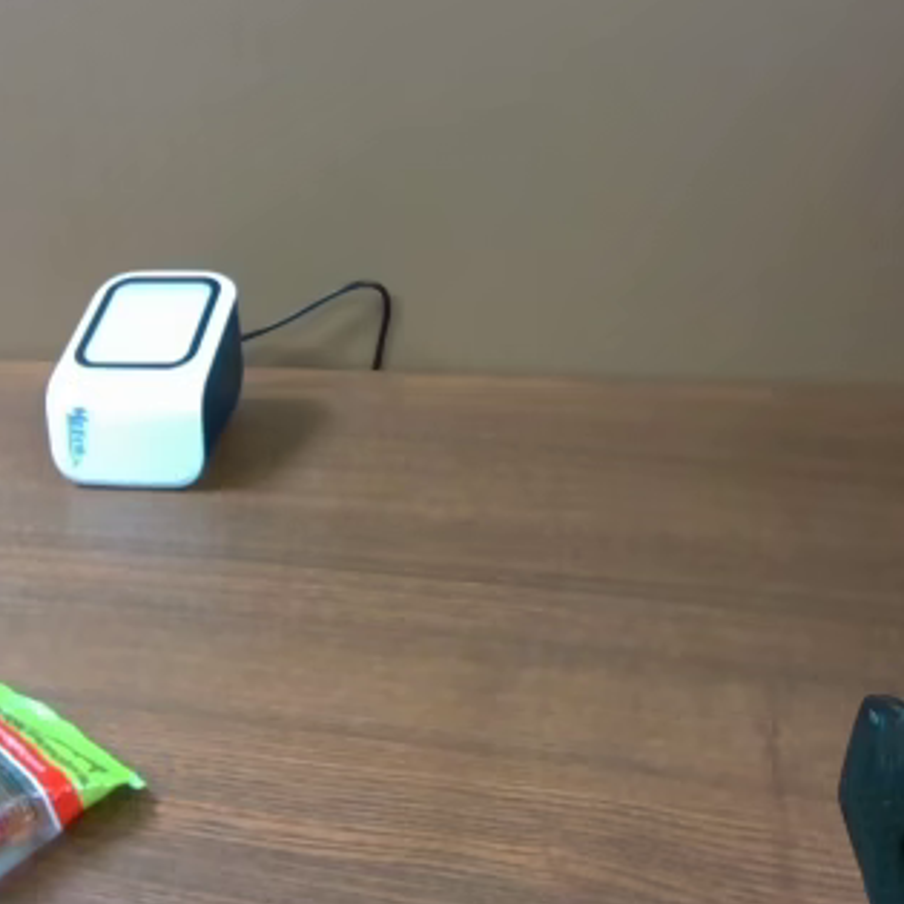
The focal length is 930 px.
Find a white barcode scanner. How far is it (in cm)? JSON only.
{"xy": [147, 380], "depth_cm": 49.7}
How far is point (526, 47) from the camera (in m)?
0.541
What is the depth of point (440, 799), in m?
0.316
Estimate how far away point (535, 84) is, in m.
0.550
